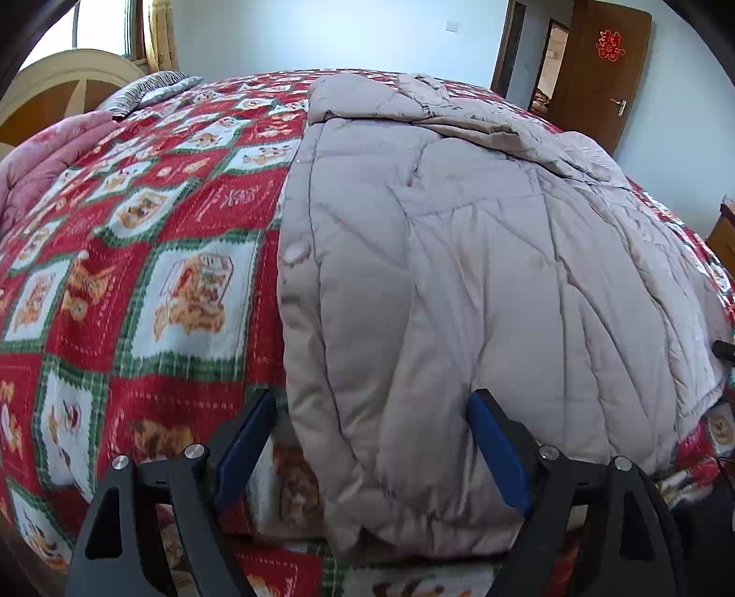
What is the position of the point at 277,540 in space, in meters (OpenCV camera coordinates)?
(-0.038, 0.099, 0.084)

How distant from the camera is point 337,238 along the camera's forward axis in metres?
0.13

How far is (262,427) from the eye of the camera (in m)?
0.09

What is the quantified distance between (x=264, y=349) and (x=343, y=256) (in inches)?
2.21

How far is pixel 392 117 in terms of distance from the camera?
0.25 meters

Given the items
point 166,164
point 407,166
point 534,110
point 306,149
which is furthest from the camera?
point 534,110

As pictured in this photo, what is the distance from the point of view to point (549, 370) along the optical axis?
0.10m

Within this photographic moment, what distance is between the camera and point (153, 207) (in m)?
0.19

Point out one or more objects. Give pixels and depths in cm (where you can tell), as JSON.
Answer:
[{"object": "large beige quilted coat", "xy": [461, 255], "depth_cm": 13.9}, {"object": "headboard", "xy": [54, 96]}, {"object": "brown door", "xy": [601, 63]}, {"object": "pink quilt", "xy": [45, 156]}, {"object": "wooden cabinet", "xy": [727, 236]}]

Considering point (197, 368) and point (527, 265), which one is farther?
point (527, 265)

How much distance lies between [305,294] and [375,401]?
0.171 ft

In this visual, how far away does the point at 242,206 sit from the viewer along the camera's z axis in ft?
0.64

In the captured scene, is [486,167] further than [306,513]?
Yes

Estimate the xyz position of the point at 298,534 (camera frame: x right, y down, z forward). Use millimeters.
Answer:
(-29, 95, 86)

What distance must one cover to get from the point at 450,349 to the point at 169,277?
0.16 metres

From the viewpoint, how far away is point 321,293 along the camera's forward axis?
118 mm

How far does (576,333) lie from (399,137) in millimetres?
199

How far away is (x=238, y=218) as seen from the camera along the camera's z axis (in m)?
0.18
